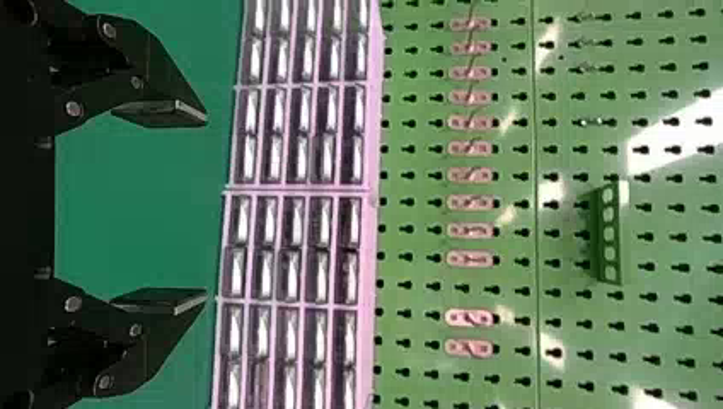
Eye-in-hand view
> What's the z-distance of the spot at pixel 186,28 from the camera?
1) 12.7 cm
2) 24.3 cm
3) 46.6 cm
3
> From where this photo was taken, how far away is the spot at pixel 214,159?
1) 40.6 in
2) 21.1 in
2
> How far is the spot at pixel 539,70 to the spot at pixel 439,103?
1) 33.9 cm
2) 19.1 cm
2
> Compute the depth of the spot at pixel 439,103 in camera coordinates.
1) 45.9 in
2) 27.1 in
2
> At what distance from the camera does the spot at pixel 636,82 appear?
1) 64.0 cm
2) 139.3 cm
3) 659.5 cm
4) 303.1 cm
1
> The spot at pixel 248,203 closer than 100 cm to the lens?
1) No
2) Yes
2
